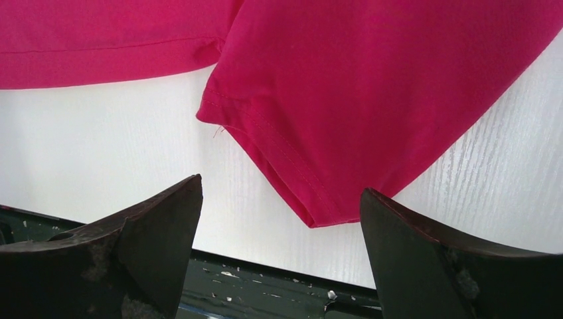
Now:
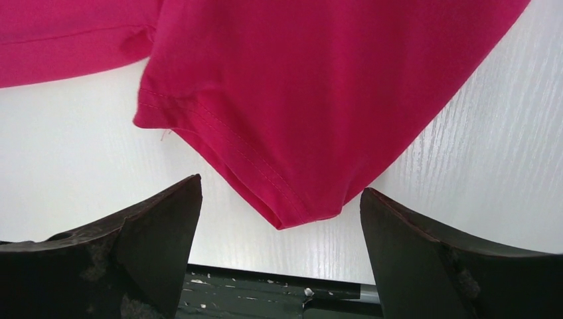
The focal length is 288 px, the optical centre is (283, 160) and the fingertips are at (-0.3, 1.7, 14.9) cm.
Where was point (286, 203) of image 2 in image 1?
[320, 203]
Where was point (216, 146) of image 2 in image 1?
[261, 145]
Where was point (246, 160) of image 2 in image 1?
[288, 160]
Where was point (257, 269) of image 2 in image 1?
[284, 267]
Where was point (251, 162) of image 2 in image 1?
[292, 162]
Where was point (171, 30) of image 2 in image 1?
[238, 41]
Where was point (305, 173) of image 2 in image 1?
[340, 176]
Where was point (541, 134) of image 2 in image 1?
out of view
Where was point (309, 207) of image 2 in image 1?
[341, 208]
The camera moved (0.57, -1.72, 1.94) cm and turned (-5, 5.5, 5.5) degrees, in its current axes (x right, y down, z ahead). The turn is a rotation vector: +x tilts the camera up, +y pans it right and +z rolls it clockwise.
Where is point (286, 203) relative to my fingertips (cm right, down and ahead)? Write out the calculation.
Same point in image 1: (320, 203)
Lens distortion: small
Corrected for the turn = (320, 203) rotated by (5, -5.5, -5.5) degrees = (295, 175)
Parallax in y = 175 − 203 = -28 px
Pixels from centre = 175 − 160 = 15 px
Depth = (focal length × move down − pixels from centre × move ahead) / parallax = (288 × (-1.72) − 15 × 1.94) / (-28) = (-495.36 − 29.1) / (-28) = -524.46 / (-28) = 18.7 cm
Right of the camera = (x − centre x) × depth / focal length = (286 − 283) × 18.7 / 288 = 0.2 cm
Down from the camera = (y − centre y) × depth / focal length = (203 − 160) × 18.7 / 288 = 2.8 cm
Offset = (right, down, depth) − fingertips = (0.2, 2.8, 18.7) − (-0.3, 1.7, 14.9) = (0.5, 1.1, 3.8) cm
Between the fingers? no
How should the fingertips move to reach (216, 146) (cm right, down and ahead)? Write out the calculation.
Same point in image 1: (261, 145)
Lens distortion: small
Corrected for the turn = (261, 145) rotated by (5, -5.5, -5.5) degrees = (230, 123)
Parallax in y = 123 − 146 = -23 px
Pixels from centre = 123 − 160 = -37 px
Depth = (focal length × move down − pixels from centre × move ahead) / parallax = (288 × (-1.72) − (-37) × 1.94) / (-23) = (-495.36 − (-71.78)) / (-23) = -423.58 / (-23) = 18.4 cm
Right of the camera = (x − centre x) × depth / focal length = (216 − 283) × 18.4 / 288 = -4.3 cm
Down from the camera = (y − centre y) × depth / focal length = (146 − 160) × 18.4 / 288 = -0.9 cm
Offset = (right, down, depth) − fingertips = (-4.3, -0.9, 18.4) − (-0.3, 1.7, 14.9) = (-4.0, -2.6, 3.5) cm
Between the fingers? no
